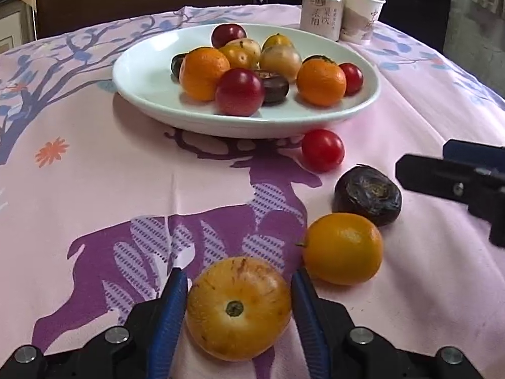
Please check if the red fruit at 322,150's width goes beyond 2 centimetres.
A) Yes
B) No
A
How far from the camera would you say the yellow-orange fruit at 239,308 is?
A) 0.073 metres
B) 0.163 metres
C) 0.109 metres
C
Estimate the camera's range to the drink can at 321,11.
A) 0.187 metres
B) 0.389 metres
B
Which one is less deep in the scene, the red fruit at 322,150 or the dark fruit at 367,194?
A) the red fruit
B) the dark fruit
B
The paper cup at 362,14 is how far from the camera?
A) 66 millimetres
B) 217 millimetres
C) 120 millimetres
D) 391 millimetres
D
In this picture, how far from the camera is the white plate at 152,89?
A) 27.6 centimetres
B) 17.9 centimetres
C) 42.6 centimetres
A
